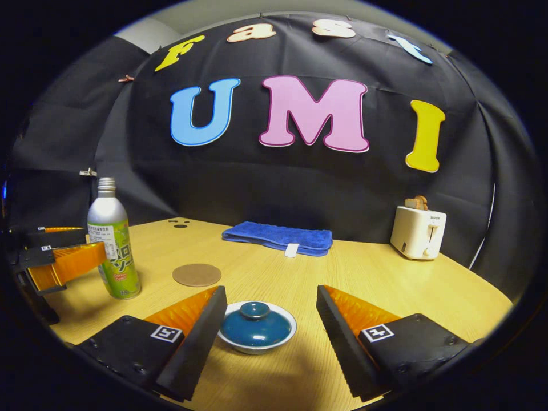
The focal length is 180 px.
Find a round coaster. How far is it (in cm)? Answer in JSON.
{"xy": [193, 274], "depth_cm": 32.2}
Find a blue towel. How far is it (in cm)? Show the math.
Pixel: (272, 236)
Edge pixels: (223, 232), (331, 244)
Span in pixels = sqrt((331 - 223)**2 + (244 - 232)**2) = 109 px
Real span ~ 36.4 cm
Distance from the camera = focal length * real span / span in pixels = 180 * 36.4 / 109 = 60.1 cm
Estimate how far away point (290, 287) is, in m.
0.31
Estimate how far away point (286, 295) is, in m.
0.28
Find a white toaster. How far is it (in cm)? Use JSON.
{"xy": [419, 226], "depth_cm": 40.8}
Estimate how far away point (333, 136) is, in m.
0.55
